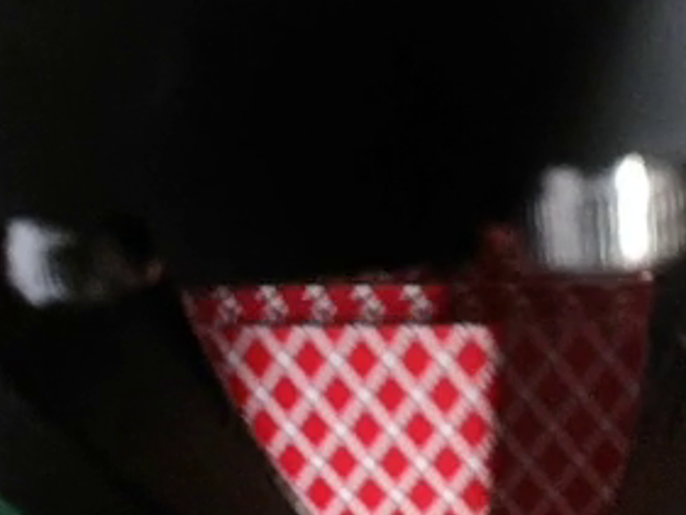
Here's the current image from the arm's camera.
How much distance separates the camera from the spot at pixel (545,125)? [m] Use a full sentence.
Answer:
From the viewpoint of this photo, the spot at pixel (545,125) is 0.029 m away.
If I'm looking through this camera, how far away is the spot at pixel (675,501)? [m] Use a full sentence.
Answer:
From the look of it, the spot at pixel (675,501) is 0.039 m from the camera.
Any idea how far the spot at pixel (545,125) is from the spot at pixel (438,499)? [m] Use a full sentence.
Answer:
The straight-line distance between the spot at pixel (545,125) and the spot at pixel (438,499) is 0.037 m.
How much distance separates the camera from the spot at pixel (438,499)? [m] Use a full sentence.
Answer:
From the lens, the spot at pixel (438,499) is about 0.059 m away.
